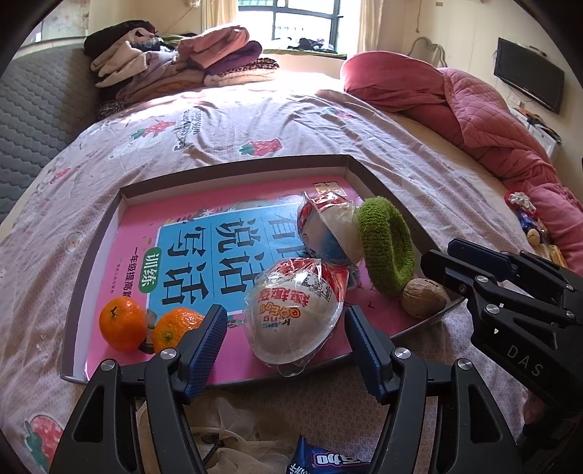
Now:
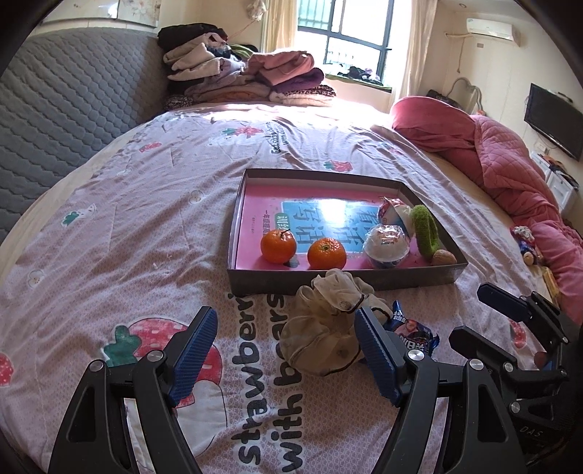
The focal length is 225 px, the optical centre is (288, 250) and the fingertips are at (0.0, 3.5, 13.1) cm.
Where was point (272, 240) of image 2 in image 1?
[103, 325]
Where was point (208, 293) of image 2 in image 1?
[75, 387]
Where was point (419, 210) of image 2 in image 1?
[370, 213]
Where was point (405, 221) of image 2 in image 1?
[341, 239]
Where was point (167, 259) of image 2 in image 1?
[43, 340]
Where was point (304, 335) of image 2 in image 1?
out of view
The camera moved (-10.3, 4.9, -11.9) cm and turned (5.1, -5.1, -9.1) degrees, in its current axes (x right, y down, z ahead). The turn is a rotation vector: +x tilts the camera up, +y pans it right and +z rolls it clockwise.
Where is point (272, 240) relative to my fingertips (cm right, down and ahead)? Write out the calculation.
In image 1: (103, 325)
Lens distortion: too large to triangulate
Estimated depth ≈ 23.3 cm
Right of the camera = (x - centre x) · depth / focal length = (272 - 288) · 23.3 / 225 = -1.7 cm
Down from the camera = (y - centre y) · depth / focal length = (240 - 250) · 23.3 / 225 = -1.0 cm
From the fingertips = (right, down, depth) - fingertips = (-1.7, -1.0, 23.3) - (0.0, 3.5, 13.1) = (-1.7, -4.5, 10.2) cm
Between the fingers? no
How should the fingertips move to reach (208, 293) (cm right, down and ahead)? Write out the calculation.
In image 1: (75, 387)
Lens distortion: too large to triangulate
Estimated depth ≈ 21.5 cm
Right of the camera ≈ -8.0 cm
Down from the camera ≈ 4.4 cm
From the fingertips = (right, down, depth) - fingertips = (-8.0, 4.4, 21.5) - (0.0, 3.5, 13.1) = (-8.0, 0.9, 8.4) cm
Between the fingers? no
